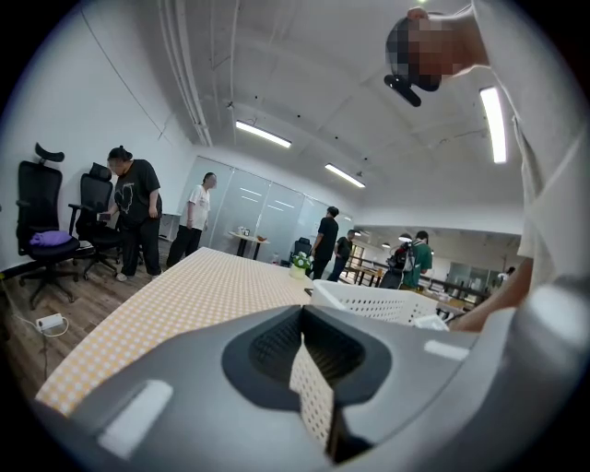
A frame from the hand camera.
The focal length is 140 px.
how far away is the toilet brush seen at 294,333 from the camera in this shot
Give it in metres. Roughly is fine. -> I'd need a view that shows the toilet brush, and this one doesn't.
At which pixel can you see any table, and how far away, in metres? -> 185,296, 0.3 metres
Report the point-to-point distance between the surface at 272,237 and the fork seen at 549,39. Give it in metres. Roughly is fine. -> I don't see any fork in this image.
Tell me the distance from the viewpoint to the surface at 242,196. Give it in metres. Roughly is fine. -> Approx. 3.4 metres.
